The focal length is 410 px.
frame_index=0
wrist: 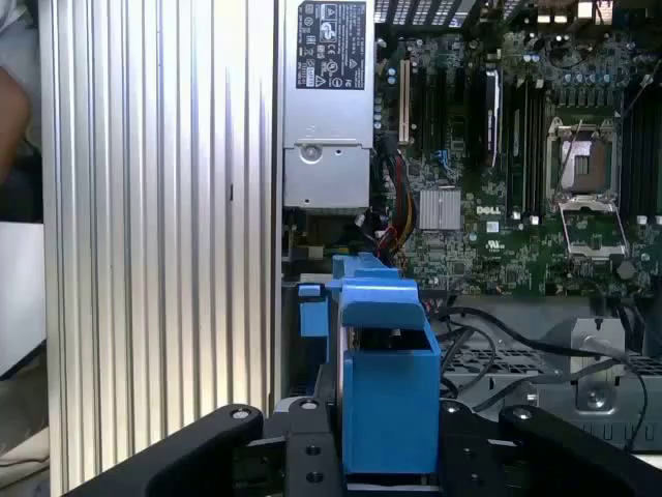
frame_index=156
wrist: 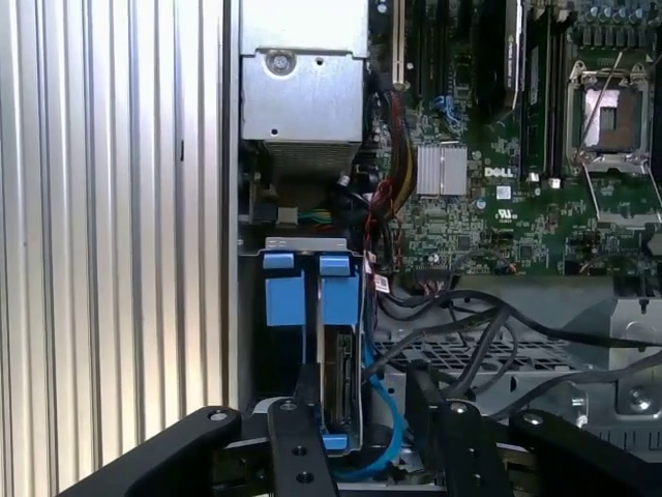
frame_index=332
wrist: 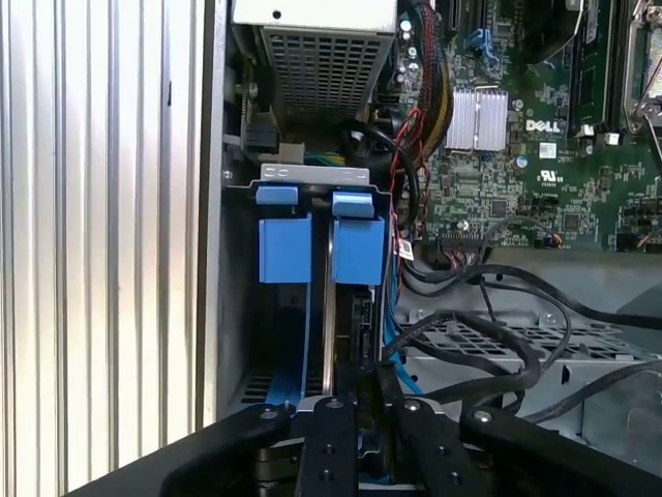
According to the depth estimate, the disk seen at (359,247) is 6.7 inches from the camera.
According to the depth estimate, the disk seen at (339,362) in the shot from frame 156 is 9.2 inches from the camera.
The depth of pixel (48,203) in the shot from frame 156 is 14.2 inches.
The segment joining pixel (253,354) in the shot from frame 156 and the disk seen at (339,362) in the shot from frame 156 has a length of 3.4 inches.
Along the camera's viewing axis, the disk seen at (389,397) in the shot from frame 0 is 4.0 inches out.
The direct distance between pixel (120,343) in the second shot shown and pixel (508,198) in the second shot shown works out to 14.7 inches.
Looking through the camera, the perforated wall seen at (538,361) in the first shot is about 16.1 inches away.
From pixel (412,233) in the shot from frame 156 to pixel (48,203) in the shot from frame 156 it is 12.8 inches.
